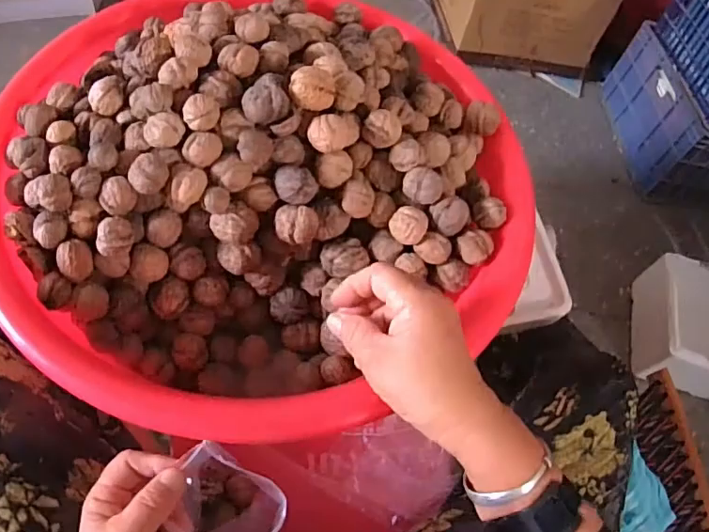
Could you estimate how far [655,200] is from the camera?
1204mm

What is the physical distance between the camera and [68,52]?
52.8 cm

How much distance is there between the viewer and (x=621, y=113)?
129.7 cm

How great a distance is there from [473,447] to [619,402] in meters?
0.312

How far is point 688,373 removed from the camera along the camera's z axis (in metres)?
0.955

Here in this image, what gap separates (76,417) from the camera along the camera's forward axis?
1.534 feet

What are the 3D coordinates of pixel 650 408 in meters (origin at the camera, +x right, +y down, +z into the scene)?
(0.395, 0.174, 0.676)

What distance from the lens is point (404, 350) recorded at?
0.363m

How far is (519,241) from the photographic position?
51.0 cm

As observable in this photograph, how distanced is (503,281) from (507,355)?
31.1cm

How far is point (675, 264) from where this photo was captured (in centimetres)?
100.9

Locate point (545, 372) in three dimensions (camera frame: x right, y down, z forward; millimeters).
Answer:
(213, 113, 611)

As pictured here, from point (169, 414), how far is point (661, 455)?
1.999 feet

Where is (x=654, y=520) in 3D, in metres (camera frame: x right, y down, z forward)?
(0.380, 0.296, 0.594)

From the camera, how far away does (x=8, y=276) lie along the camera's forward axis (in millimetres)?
402

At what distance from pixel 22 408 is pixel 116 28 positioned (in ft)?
1.372
